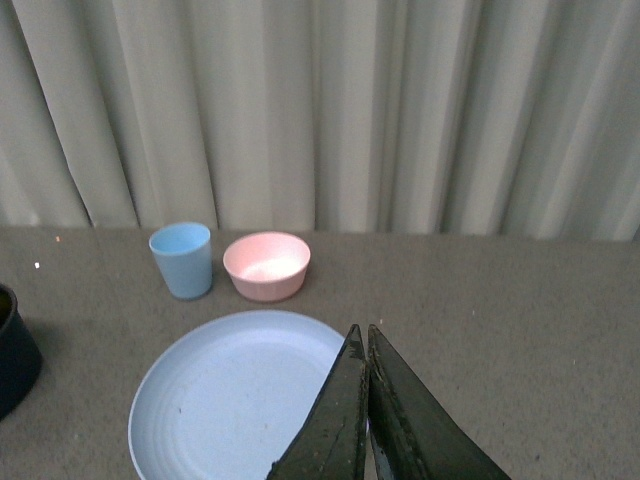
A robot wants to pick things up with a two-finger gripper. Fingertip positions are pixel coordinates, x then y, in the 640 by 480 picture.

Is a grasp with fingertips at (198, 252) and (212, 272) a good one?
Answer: Yes

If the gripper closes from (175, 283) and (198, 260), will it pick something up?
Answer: No

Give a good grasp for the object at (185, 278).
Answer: [[156, 277], [218, 256]]

